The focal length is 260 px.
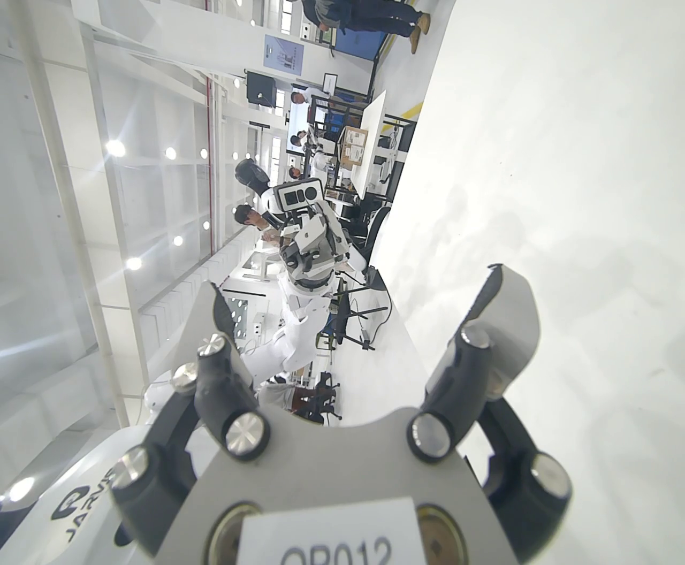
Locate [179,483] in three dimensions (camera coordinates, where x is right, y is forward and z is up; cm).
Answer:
(-4.5, 6.3, -5.7)

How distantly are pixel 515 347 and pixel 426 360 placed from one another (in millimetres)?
310

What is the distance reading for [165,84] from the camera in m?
3.86

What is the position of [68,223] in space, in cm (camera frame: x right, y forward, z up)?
(-380.6, 320.3, 65.2)

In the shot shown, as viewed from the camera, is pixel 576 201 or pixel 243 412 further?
pixel 576 201

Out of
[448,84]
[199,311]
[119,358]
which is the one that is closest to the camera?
[199,311]

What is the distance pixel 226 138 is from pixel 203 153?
672 mm

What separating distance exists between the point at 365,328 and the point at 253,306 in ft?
11.43

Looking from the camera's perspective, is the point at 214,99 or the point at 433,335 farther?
the point at 214,99

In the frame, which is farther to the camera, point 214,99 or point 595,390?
point 214,99

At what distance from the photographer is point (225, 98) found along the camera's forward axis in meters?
4.97

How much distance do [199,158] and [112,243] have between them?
245.0 cm

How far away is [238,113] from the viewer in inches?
198.18

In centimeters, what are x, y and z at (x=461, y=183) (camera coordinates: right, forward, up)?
(16.3, 34.7, 12.6)

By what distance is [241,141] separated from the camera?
5426 millimetres

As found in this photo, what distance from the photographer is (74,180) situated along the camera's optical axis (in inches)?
122.67

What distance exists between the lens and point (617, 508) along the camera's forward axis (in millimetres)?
137

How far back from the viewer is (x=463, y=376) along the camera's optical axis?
0.07 metres

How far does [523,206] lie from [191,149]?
6.00 metres

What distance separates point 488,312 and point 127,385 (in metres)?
6.31

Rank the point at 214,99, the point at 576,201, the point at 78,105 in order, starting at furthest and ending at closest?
the point at 214,99 > the point at 78,105 > the point at 576,201

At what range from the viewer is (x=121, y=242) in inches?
141.19

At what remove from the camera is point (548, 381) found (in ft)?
0.62
